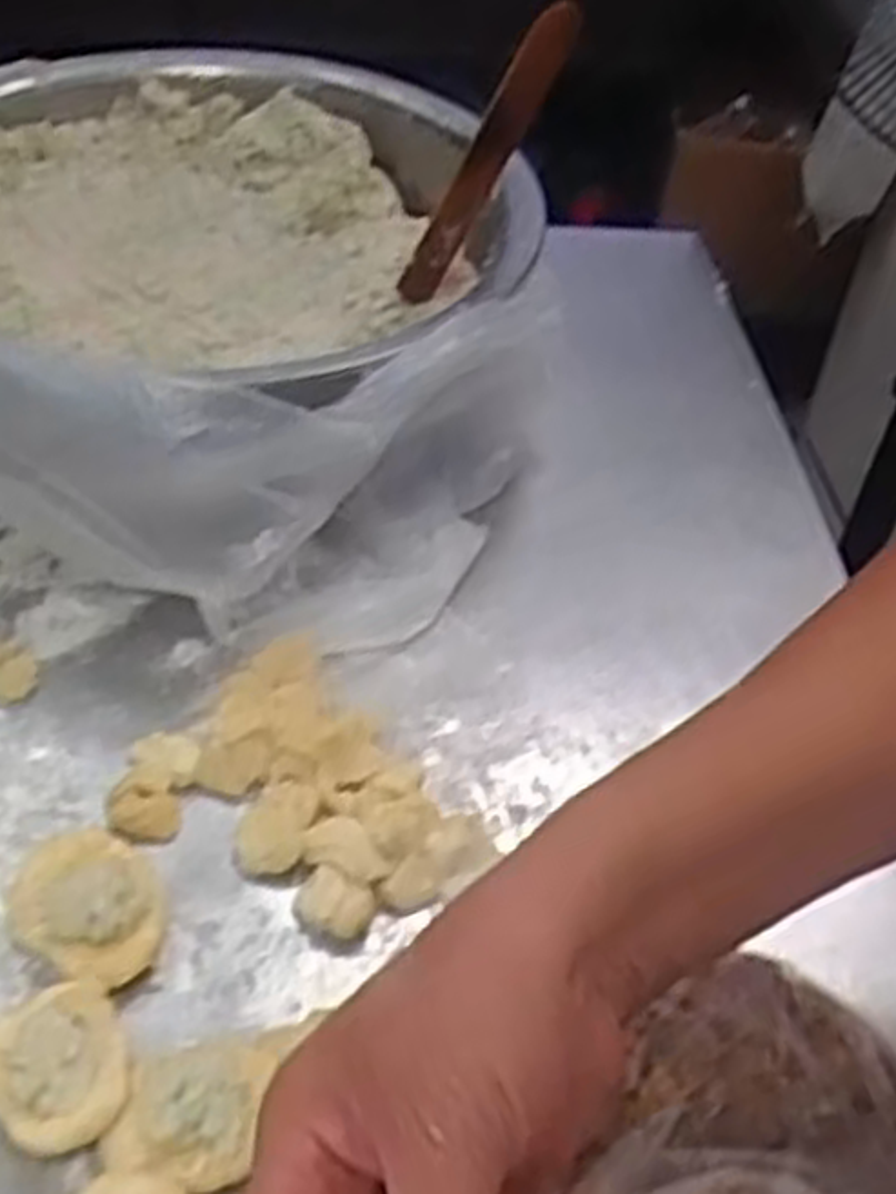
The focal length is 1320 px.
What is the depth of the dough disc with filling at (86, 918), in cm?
50.4
